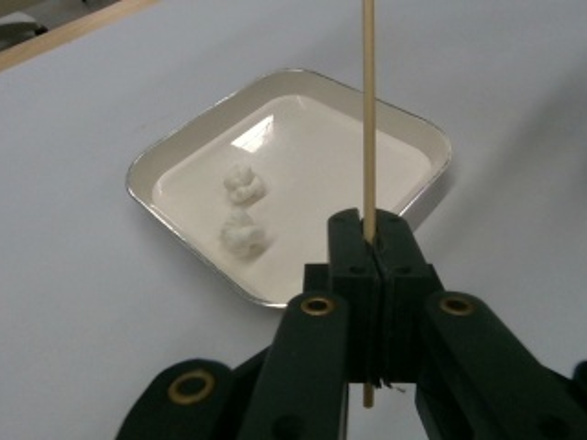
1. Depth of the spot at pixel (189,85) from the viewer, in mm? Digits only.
324
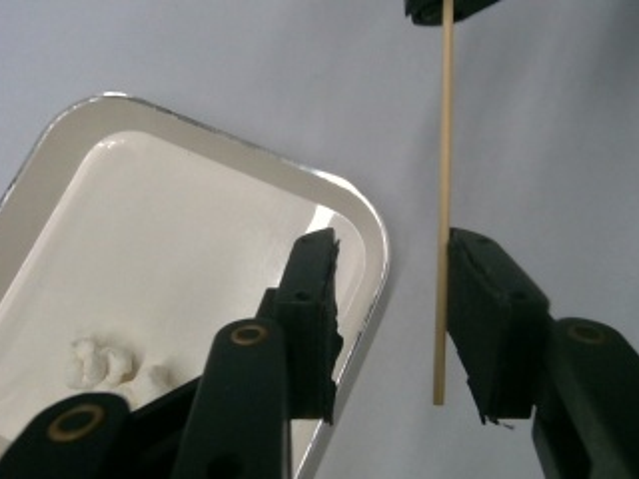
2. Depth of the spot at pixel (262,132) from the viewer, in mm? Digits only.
190
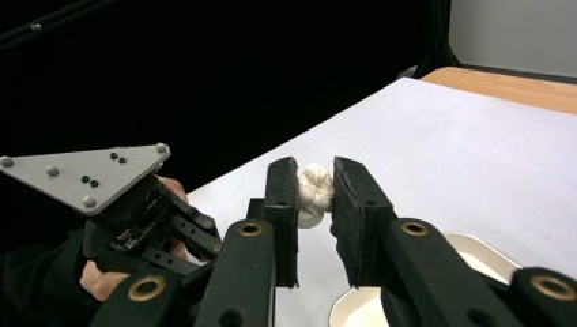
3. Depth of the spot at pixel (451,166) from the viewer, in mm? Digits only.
353
